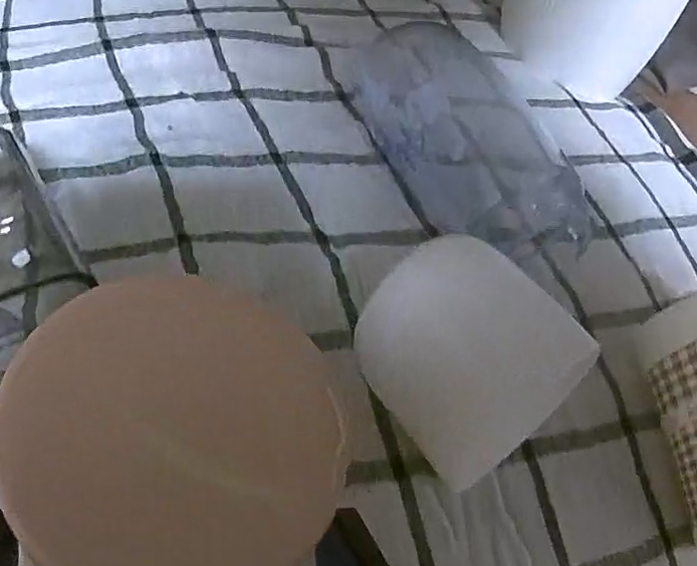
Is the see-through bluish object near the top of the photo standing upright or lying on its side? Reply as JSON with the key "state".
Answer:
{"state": "lying on its side"}
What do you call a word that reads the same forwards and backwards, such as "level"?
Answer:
A palindrome
Please identify which of the point at 90,436 and the point at 669,360 is nearest the camera.
Answer:
The point at 90,436.
Which is nearer to the camera, would you say: the point at 411,468 or the point at 122,313?
Answer:
The point at 122,313.
Could you tell me how far apart the point at 248,0 and the point at 271,328 really are? A rough figure will do.
Answer:
36 centimetres.
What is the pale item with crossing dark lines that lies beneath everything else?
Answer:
A checked cloth
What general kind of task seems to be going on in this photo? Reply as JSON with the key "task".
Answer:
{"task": "handling household items on a covered surface"}
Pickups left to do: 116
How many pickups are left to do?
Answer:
116 pickups
Between the point at 138,524 and the point at 248,0, which is at greater depth?
Answer:
The point at 248,0.
